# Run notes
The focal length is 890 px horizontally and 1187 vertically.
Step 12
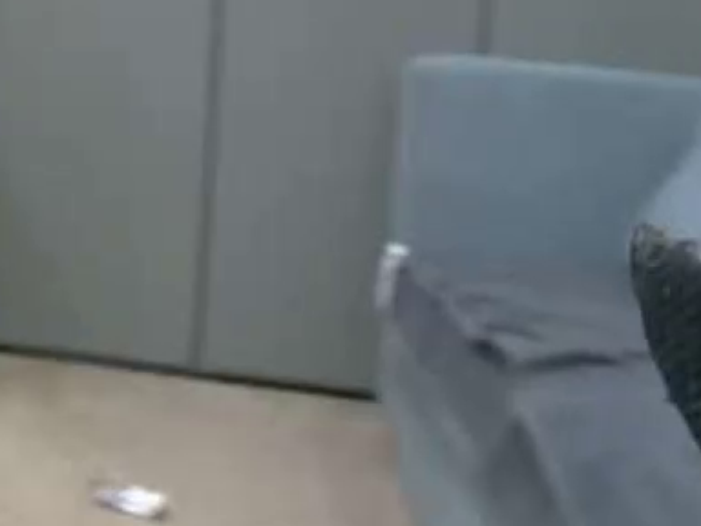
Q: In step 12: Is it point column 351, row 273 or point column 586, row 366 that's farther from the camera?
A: point column 351, row 273
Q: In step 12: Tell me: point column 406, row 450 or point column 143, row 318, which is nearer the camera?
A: point column 406, row 450
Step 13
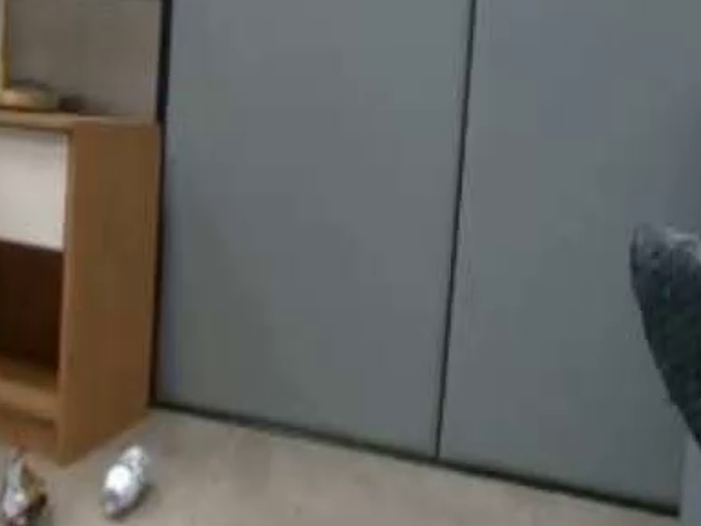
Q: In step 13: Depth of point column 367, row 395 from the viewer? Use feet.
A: 5.5 feet
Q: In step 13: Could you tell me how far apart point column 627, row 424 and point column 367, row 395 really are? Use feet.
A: 1.4 feet
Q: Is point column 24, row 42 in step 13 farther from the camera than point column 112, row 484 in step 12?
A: yes
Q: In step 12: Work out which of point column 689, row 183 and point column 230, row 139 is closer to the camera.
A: point column 689, row 183
